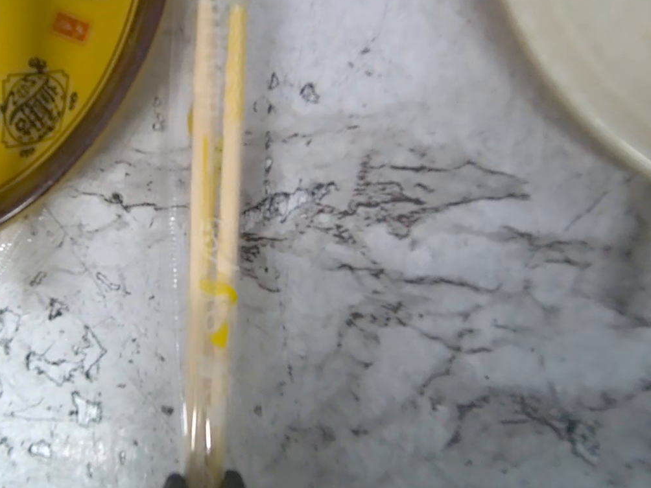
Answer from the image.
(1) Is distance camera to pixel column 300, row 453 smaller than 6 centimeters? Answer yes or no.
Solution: No.
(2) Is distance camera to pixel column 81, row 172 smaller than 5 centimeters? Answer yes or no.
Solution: No.
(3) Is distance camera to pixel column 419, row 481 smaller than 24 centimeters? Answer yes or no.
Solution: Yes.
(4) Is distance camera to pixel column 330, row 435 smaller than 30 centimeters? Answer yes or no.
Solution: Yes.
